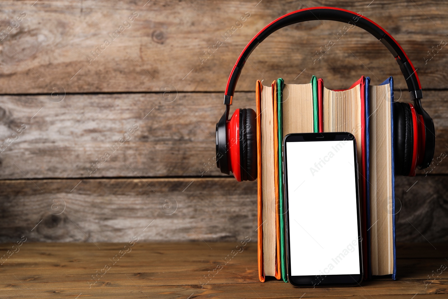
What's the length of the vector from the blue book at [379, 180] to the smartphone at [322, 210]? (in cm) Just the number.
6.5
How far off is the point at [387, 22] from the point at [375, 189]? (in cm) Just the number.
26.7
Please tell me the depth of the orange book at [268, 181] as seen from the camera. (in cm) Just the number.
39.0
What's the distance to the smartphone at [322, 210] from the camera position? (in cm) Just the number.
37.5
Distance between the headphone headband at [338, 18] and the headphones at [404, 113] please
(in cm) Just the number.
11.4
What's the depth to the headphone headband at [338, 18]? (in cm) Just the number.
39.6
